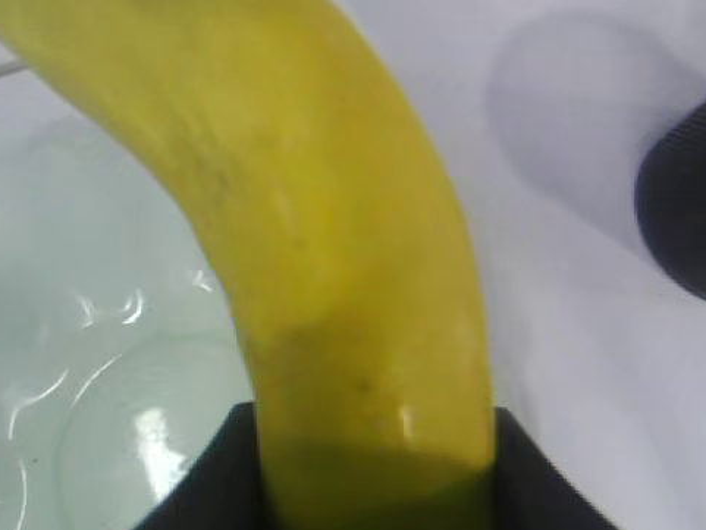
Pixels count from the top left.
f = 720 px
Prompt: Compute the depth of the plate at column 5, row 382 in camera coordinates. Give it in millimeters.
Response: 254mm

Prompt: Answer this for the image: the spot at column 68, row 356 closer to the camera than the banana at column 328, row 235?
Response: nope

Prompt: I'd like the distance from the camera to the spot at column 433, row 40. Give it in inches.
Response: 11.8in

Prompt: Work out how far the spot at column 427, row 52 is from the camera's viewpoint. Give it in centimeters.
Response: 29.8cm

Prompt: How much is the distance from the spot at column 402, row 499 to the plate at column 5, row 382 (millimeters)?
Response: 212mm

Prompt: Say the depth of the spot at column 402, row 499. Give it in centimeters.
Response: 8.5cm

